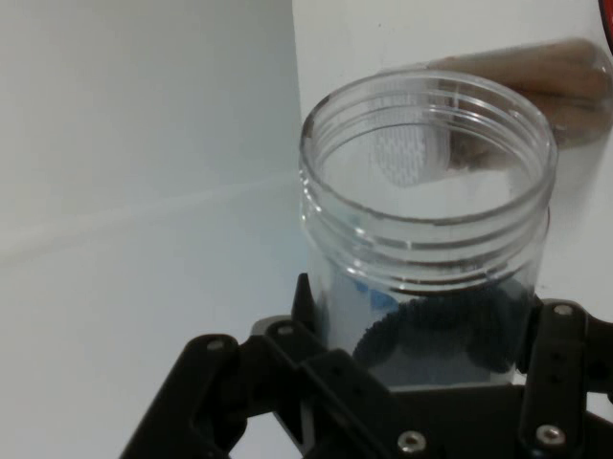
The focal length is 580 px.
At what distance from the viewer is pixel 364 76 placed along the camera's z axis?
604 millimetres

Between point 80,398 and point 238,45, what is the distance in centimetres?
52.5

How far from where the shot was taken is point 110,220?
918 millimetres

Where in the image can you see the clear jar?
(426, 220)

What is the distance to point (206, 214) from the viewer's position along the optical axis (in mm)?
990

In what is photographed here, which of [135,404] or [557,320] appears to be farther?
[135,404]

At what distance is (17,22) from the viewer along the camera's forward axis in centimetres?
69.3

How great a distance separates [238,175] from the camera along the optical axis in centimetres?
101.1

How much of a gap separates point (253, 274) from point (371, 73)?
0.437 m

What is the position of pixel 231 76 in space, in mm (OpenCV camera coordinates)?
(-113, -229, 870)

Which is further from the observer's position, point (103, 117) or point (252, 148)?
point (252, 148)

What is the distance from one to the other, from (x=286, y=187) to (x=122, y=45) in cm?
39.8

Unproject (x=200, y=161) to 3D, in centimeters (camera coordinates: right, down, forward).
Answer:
(-17.4, -11.1, 94.8)

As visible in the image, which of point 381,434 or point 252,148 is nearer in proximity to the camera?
point 381,434

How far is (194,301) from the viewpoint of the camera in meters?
0.870

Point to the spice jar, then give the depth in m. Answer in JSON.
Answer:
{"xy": [522, 72], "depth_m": 0.309}

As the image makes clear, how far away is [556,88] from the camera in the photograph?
0.316 meters

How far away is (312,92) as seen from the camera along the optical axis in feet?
2.486

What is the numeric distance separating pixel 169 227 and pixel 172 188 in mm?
64
